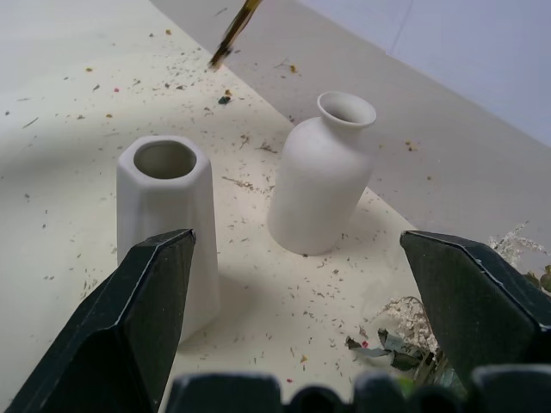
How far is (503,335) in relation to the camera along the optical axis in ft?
0.209

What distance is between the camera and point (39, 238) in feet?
0.925

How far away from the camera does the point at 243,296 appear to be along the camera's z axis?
0.930 ft

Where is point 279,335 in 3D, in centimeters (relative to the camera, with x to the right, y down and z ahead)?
(0.5, 10.2, 26.7)

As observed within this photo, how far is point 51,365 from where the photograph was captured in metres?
0.054

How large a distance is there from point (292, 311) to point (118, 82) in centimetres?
38.6

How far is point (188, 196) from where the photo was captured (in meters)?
0.161

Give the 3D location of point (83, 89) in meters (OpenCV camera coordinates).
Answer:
(-0.243, -0.147, 0.434)

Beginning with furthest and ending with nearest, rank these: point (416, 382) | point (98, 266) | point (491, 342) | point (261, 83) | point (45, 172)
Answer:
point (261, 83), point (45, 172), point (98, 266), point (416, 382), point (491, 342)

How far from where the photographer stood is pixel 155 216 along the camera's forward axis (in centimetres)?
16.4

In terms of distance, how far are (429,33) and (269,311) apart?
0.660 m

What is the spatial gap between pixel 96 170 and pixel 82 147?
0.041 m

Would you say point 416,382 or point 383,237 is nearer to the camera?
point 416,382

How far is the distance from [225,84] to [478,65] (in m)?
0.468

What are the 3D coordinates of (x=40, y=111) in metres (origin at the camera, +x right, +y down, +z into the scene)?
(-0.268, -0.108, 0.390)

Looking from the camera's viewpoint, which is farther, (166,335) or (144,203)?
(144,203)

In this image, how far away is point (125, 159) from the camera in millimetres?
160

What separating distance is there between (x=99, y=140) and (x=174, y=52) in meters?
0.254

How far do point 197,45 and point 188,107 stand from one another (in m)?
0.206

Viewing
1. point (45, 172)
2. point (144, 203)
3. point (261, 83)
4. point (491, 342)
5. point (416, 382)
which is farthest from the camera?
point (261, 83)

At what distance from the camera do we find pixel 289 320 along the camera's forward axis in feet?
0.911

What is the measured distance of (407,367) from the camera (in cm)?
22.7

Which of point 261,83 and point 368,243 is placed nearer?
point 368,243
